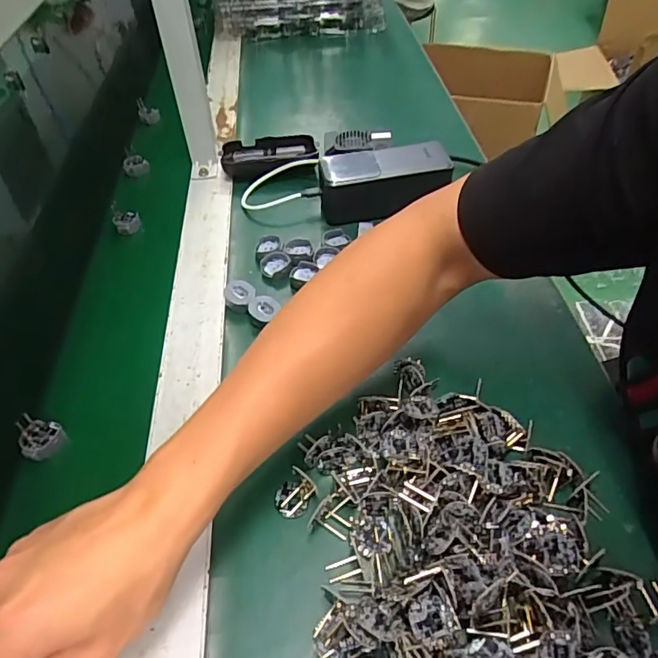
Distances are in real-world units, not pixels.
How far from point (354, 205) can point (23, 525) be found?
83.0 centimetres

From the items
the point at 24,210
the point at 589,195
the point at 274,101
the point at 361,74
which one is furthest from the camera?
the point at 24,210

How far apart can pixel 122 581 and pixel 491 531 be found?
0.20 metres

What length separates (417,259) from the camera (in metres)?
0.31

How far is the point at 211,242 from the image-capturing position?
0.53 meters

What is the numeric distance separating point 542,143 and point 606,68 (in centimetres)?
198.8

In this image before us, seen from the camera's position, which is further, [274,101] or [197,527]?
[274,101]

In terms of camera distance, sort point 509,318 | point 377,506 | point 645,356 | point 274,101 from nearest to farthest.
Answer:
point 645,356, point 377,506, point 509,318, point 274,101

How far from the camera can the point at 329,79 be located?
90.1 cm

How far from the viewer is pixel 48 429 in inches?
15.44

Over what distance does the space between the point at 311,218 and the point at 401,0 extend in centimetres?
157.7

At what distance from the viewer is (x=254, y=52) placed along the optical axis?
2.904 ft

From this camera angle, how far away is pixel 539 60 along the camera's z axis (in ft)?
5.62

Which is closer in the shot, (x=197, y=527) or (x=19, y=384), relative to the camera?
(x=197, y=527)

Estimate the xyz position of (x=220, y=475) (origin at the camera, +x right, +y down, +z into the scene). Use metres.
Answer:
(-0.057, 0.076, 0.275)

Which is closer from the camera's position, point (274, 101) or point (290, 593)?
point (290, 593)

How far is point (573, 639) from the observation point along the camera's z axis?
260 millimetres

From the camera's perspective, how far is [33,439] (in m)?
0.39

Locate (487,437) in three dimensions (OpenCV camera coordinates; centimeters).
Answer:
(10.4, 7.1, 34.6)

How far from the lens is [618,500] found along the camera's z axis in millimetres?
335

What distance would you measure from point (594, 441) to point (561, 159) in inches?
7.71

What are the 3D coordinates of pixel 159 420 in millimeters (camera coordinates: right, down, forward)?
(-126, 68, 393)

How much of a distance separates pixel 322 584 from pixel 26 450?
232 mm
